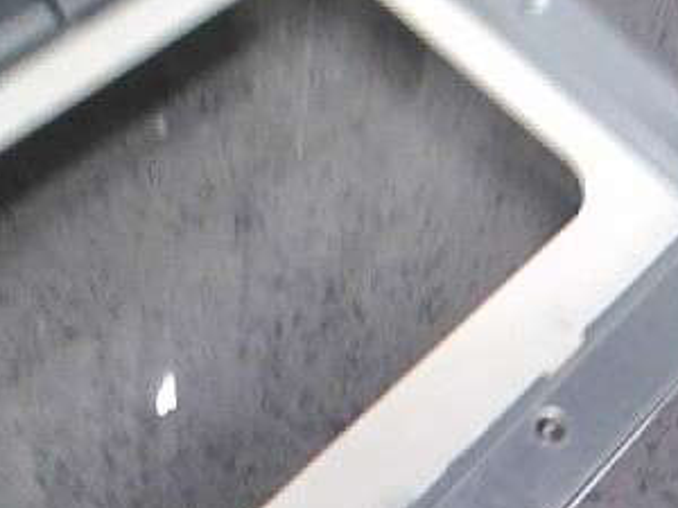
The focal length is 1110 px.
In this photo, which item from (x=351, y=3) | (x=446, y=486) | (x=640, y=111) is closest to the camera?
(x=446, y=486)

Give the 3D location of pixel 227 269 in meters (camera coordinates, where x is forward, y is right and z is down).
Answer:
(0.254, -0.025, 0.004)

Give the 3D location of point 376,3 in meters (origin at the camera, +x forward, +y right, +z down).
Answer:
(0.260, 0.009, -0.058)

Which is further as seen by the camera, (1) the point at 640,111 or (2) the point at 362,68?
(2) the point at 362,68

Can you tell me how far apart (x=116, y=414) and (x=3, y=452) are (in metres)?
0.022

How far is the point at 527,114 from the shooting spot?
0.242 meters

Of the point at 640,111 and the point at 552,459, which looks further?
the point at 640,111

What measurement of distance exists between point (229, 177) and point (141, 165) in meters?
0.020

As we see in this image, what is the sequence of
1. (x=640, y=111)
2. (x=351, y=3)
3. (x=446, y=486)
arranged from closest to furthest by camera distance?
(x=446, y=486)
(x=640, y=111)
(x=351, y=3)

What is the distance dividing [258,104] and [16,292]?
0.234ft

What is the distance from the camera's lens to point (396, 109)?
0.895ft

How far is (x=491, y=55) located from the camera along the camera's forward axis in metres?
0.249

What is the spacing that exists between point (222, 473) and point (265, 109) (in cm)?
9.2

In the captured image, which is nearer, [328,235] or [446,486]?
[446,486]

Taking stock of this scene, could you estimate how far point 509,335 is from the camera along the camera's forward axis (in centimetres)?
21.4

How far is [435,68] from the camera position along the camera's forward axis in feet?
0.853

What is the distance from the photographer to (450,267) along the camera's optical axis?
253 millimetres

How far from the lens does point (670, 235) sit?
0.225 m

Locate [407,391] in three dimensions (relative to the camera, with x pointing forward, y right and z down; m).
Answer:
(0.208, 0.013, 0.026)

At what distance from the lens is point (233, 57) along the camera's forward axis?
284mm

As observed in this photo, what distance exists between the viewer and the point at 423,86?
0.876ft

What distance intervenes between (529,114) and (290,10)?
73 millimetres

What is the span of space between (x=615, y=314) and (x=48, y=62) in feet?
0.415
